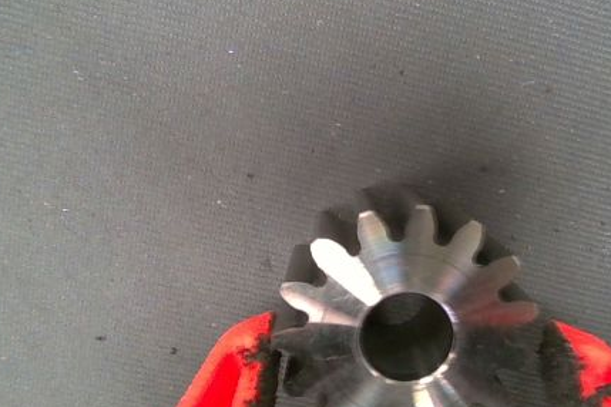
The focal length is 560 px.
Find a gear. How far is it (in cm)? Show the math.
Position in the image: (400, 343)
Edges: (281, 293), (506, 364)
Apparent size = √((506 − 281)² + (364 − 293)²) = 236 px
Actual size ≈ 3.7 cm
Distance from the camera = focal length × actual size ÷ apparent size = 560 × 3.7 ÷ 236 = 8.8 cm
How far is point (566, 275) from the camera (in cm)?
11.0
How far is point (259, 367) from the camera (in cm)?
7.8
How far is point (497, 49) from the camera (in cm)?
10.3
